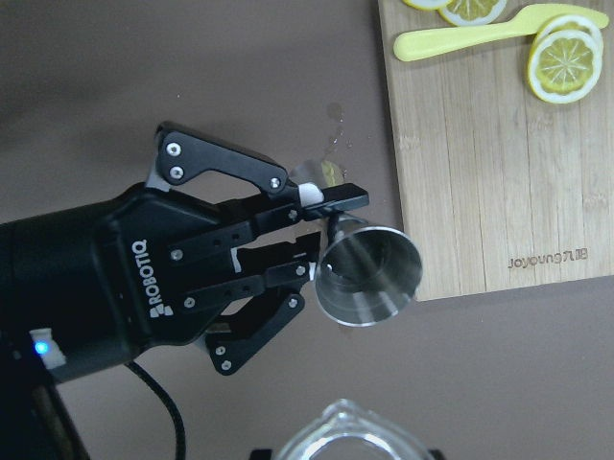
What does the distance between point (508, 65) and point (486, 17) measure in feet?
0.14

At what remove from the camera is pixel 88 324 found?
0.18 metres

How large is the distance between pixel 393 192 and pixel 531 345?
0.662 feet

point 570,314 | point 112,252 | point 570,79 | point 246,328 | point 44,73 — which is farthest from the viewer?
point 570,314

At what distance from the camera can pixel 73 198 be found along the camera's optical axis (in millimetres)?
403

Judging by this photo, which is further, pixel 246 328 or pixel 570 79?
pixel 570 79

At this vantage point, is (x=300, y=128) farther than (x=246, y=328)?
Yes

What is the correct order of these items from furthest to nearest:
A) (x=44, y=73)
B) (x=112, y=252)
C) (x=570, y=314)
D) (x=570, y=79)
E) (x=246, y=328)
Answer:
(x=570, y=314) > (x=44, y=73) > (x=570, y=79) > (x=246, y=328) > (x=112, y=252)

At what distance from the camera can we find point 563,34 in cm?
34.8

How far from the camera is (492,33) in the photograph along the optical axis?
35.4 centimetres

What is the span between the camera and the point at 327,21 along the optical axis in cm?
37.6

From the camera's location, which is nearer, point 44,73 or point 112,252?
point 112,252

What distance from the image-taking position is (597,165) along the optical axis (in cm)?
37.9

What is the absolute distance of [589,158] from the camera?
378 mm

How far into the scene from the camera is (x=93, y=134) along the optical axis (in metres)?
0.39

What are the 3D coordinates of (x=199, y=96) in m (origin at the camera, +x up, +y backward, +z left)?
(0.116, -0.387, 0.095)

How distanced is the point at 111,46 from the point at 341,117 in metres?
0.21

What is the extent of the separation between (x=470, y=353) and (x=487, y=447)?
104 millimetres

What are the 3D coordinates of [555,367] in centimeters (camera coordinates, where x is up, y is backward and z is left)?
(-13.5, -43.1, -24.1)

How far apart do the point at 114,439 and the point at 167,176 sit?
0.37 metres

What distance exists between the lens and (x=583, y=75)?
0.36 metres

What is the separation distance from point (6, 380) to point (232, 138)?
275mm

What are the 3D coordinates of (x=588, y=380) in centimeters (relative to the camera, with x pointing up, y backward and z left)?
(-15.0, -43.3, -27.5)
